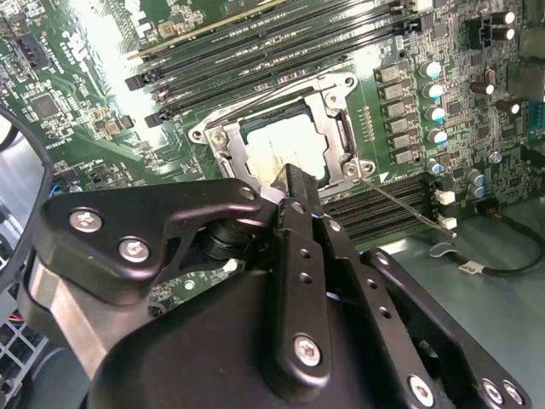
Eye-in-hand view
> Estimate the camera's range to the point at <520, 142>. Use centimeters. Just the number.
21.9
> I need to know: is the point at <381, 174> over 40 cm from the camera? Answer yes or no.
No
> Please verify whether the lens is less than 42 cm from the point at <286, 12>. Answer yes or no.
Yes
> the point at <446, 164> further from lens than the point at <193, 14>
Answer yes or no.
Yes
